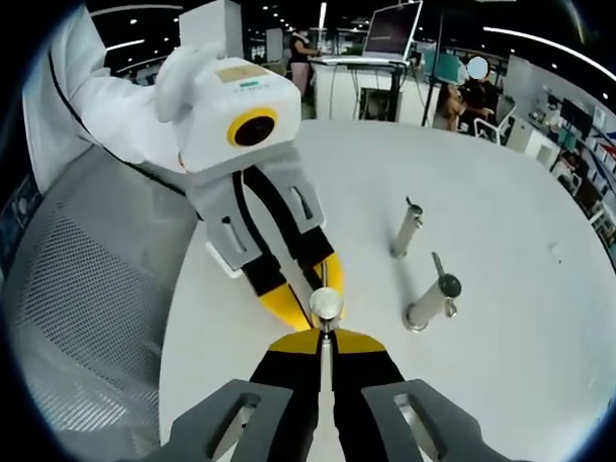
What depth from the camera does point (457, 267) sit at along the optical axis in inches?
7.68

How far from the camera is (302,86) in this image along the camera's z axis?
2.98m

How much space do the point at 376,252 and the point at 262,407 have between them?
0.635 feet

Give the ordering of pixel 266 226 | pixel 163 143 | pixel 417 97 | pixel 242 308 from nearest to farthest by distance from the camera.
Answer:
pixel 163 143, pixel 242 308, pixel 266 226, pixel 417 97

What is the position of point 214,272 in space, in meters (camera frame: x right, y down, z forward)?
(-0.097, 0.042, 0.205)

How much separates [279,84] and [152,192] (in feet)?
0.74

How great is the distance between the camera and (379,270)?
200 mm

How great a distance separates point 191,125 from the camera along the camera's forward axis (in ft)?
0.27

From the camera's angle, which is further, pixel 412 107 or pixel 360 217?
pixel 412 107

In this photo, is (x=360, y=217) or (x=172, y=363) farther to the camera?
(x=360, y=217)

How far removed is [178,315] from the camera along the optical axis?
0.17 m

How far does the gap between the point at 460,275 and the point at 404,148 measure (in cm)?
29.7

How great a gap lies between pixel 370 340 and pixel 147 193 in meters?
0.28

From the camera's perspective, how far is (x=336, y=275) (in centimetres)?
14.5

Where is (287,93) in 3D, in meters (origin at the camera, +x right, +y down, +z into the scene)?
(-0.010, -0.068, 0.090)

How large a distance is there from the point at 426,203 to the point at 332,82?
195.8 centimetres

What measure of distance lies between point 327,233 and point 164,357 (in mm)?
216

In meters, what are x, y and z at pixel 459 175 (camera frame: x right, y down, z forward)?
(0.286, -0.108, 0.323)

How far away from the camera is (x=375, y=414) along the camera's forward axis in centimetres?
4.1

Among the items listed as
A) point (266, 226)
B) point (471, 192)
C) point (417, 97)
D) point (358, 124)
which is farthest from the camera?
point (417, 97)

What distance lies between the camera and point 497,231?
228 millimetres

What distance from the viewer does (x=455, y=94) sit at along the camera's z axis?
1439 mm

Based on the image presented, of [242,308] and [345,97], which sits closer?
[242,308]
